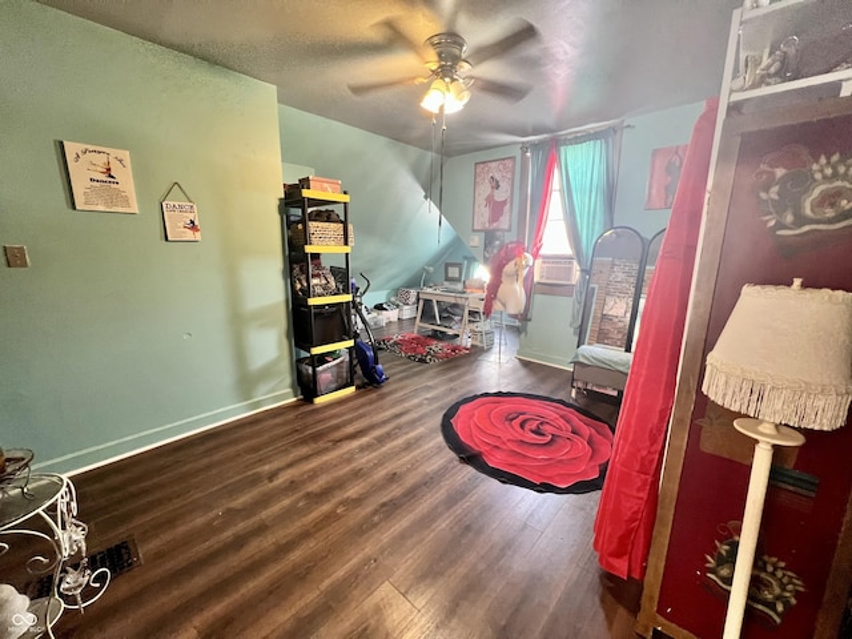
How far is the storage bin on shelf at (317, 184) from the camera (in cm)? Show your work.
Edge pixels: (298, 181), (341, 187)
Actual size: about 36.0 cm
Size in pixels = sqrt((341 - 298)^2 + (187 - 181)^2) = 43 px
Focal length: about 330 px
Distance from the camera = focal length * actual size / size in pixels = 330 * 36.0 / 43 = 276.3 cm
